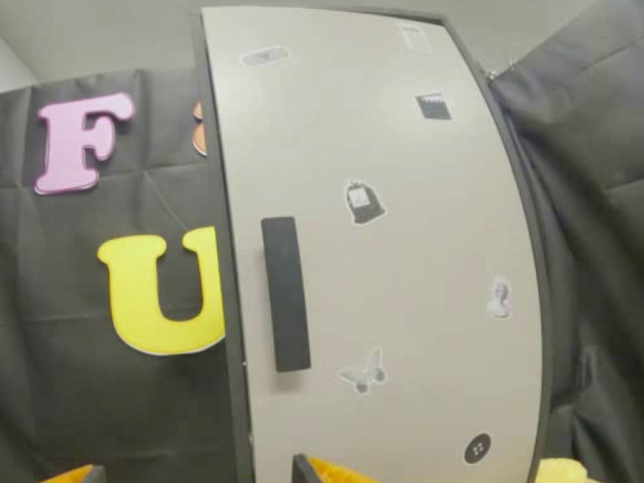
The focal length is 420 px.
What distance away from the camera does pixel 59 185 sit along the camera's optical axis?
1.906ft

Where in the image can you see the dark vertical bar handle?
(283, 292)

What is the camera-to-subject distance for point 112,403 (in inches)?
20.24

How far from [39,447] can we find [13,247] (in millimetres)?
399

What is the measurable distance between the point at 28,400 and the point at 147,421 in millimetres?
210

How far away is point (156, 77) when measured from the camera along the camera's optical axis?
0.670 meters

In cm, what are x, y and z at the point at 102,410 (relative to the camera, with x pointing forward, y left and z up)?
(50.8, 31.8, -29.5)

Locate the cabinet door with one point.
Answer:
[392,288]

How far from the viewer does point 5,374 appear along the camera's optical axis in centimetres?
48.2

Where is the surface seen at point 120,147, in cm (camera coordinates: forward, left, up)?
(62.5, 33.3, 19.1)

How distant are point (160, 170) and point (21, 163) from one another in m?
0.263

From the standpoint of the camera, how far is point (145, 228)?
58.9 cm

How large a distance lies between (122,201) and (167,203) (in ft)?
0.251

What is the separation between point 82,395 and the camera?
0.506 meters

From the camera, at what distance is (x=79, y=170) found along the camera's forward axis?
597 millimetres

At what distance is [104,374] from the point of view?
52.0cm
